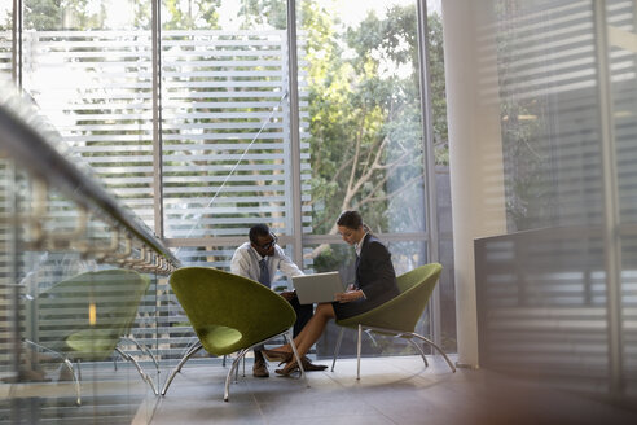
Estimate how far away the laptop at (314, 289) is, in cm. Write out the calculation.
Edge pixels: (294, 289), (342, 284)
True size ≈ 35.6 cm
Size in the image = √((342 − 294)² + (289 − 284)²) = 48 px
Focal length ≈ 760 px
Distance = focal length × true size / size in the image = 760 × 35.6 / 48 = 563.7 cm
